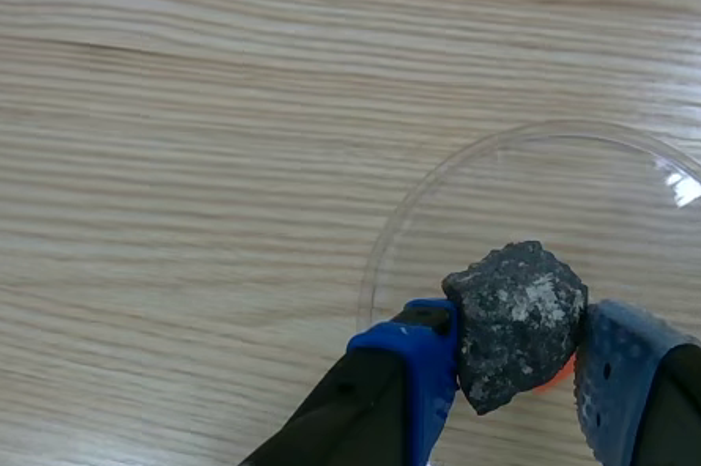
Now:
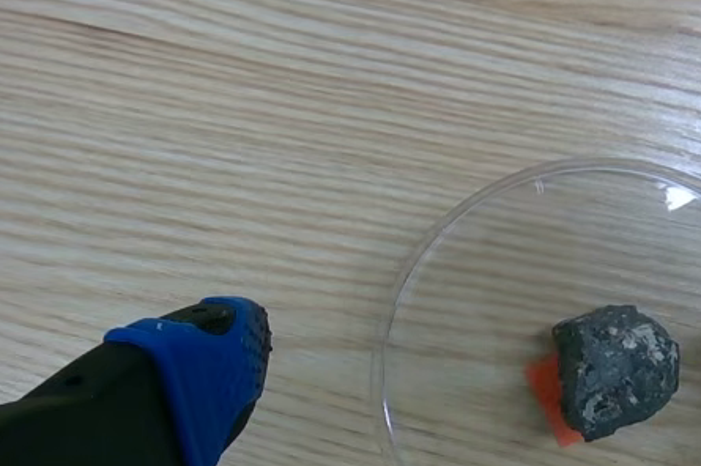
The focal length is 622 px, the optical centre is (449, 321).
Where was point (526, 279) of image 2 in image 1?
[496, 239]
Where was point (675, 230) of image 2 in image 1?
[628, 184]
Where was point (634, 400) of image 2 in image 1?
moved
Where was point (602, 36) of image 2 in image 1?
[548, 14]
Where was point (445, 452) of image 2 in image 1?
hidden
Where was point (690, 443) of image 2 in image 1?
hidden
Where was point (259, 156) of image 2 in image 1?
[249, 147]
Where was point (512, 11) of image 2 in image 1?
out of view
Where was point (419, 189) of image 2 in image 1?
[394, 165]
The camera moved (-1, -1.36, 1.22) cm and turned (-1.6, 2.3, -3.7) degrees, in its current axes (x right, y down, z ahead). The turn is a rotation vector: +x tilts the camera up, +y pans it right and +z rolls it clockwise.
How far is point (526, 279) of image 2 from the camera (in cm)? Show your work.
In image 1: (496, 239)
Lens distortion: small
Corrected for the turn = (496, 239) rotated by (1.6, -2.3, 3.7) degrees = (477, 224)
Shift in y = 224 - 279 = -55 px
Pixels from centre = 224 - 321 = -97 px
Depth = (focal length × move down - pixels from centre × move ahead) / shift = (622 × (-1.36) - (-97) × 1.22) / (-55) = (-845.92 - (-118.34)) / (-55) = -727.58 / (-55) = 13.2 cm
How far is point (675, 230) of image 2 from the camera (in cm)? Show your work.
In image 1: (628, 184)
Lens distortion: small
Corrected for the turn = (628, 184) rotated by (1.6, -2.3, 3.7) degrees = (611, 178)
Shift in x = 611 - 675 = -64 px
Pixels from centre = 611 - 449 = 162 px
Depth = (focal length × move right - pixels from centre × move ahead) / shift = (622 × (-1) - 162 × 1.22) / (-64) = (-622 - 197.64) / (-64) = -819.64 / (-64) = 12.8 cm
